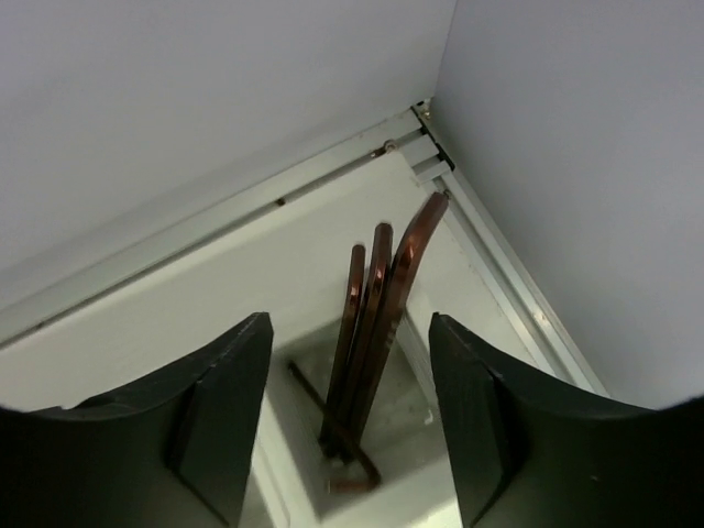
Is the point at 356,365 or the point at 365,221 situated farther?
the point at 365,221

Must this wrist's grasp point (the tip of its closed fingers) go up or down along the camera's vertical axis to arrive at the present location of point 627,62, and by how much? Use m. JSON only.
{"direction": "up", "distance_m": 0.114}

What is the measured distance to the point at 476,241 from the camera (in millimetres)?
374

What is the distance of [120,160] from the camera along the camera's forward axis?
0.272m

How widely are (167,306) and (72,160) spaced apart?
0.131 meters

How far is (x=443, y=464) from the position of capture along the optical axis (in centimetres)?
18.8

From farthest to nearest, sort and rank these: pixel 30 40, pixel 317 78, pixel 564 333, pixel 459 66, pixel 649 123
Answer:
pixel 564 333 > pixel 459 66 > pixel 317 78 > pixel 649 123 > pixel 30 40

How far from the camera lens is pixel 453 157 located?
1.310 ft

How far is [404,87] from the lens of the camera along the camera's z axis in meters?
0.358

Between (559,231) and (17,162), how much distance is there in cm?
34.2

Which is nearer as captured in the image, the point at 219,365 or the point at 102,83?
the point at 219,365

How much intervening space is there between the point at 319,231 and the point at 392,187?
0.071m

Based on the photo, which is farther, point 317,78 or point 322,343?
point 317,78

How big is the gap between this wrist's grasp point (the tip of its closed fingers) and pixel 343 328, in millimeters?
56

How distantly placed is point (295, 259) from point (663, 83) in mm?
252

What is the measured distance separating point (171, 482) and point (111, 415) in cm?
1.9

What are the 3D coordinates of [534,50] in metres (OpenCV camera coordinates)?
(0.108, -0.123, 0.248)

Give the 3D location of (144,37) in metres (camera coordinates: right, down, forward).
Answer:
(-0.098, -0.108, 0.207)

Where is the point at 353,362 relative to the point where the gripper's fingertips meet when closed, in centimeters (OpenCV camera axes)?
(0.3, 3.0, 6.9)

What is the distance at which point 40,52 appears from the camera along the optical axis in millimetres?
189

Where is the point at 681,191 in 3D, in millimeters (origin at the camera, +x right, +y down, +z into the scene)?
(159, -34, 205)

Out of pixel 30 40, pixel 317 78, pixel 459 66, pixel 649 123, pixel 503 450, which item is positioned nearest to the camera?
pixel 503 450

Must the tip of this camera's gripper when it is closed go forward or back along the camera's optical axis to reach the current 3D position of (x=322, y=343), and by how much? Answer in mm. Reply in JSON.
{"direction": "forward", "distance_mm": 73}

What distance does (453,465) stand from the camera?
117mm

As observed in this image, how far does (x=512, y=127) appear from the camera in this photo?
302mm

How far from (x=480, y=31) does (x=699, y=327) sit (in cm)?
22.1

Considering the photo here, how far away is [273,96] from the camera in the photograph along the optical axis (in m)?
0.290
